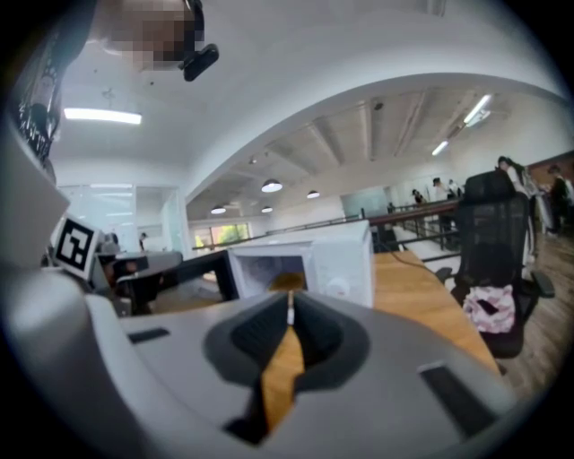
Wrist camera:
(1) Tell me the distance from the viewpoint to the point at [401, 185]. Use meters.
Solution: Depth: 4.189 meters.
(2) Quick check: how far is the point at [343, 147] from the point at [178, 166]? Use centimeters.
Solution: Somewhere around 502.7 centimeters.
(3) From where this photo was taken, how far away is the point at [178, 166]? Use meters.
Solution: That's 2.536 meters.
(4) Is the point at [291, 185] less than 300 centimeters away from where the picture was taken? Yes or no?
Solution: No
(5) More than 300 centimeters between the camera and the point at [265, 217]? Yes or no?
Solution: Yes
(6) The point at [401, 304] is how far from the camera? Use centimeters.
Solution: Looks like 30.1 centimeters.
